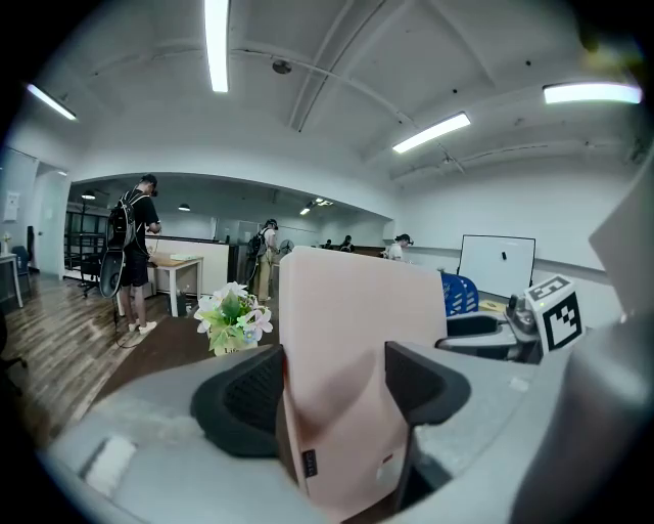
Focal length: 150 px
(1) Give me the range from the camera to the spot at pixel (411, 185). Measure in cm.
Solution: The camera is separated from the spot at pixel (411, 185) by 319.4 cm.
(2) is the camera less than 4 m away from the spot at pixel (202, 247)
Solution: yep
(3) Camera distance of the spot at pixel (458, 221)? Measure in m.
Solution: The camera sees the spot at pixel (458, 221) at a depth of 2.274 m.
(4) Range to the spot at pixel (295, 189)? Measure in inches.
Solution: The spot at pixel (295, 189) sits 100.4 in from the camera.
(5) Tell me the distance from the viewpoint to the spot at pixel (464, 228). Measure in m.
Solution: The spot at pixel (464, 228) has a depth from the camera of 2.175 m.
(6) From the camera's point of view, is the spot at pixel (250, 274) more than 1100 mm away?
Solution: yep
